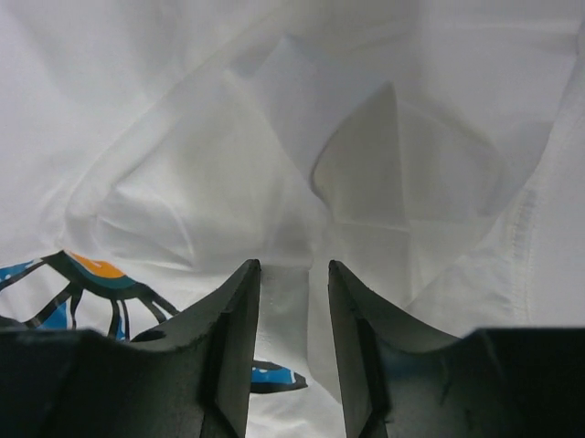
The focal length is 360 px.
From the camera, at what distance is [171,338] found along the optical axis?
0.237 feet

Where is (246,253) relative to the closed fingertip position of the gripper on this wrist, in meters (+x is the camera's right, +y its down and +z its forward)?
(-0.021, -0.005, 0.015)

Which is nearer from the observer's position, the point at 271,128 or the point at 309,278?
the point at 271,128

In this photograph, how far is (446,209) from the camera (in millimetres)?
153

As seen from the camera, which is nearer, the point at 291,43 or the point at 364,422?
the point at 364,422

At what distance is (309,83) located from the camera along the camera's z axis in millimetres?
129

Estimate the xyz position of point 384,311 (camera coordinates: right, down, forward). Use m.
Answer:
(0.023, 0.023, 0.091)

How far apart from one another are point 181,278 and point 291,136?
0.081 metres

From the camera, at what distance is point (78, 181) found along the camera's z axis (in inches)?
6.21

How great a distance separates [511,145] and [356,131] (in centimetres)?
6.4

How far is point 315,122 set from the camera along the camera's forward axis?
134mm

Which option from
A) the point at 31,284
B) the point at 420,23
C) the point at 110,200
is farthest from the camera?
the point at 31,284

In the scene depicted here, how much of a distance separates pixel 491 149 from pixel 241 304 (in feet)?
0.382

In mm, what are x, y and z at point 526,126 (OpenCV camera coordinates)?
(91, -38, 139)

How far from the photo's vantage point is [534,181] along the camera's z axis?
0.149 meters

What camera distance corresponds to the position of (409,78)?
0.442ft

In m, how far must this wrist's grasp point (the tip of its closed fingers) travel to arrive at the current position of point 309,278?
0.022

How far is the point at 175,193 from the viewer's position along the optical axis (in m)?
0.153

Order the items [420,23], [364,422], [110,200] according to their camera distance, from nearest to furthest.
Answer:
[364,422]
[420,23]
[110,200]

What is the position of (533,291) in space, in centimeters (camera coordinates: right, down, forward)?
(11.6, 3.4, 17.3)

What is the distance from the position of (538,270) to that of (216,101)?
16.3 cm

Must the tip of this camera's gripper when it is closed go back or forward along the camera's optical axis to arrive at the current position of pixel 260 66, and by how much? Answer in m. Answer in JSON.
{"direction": "back", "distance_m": 0.019}

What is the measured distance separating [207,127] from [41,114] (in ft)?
0.239

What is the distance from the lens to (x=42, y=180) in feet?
0.528

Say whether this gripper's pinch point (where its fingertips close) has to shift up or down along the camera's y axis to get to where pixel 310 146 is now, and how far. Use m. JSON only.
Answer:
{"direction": "up", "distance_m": 0.049}

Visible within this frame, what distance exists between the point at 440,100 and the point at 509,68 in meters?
0.026

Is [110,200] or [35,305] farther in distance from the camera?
[35,305]
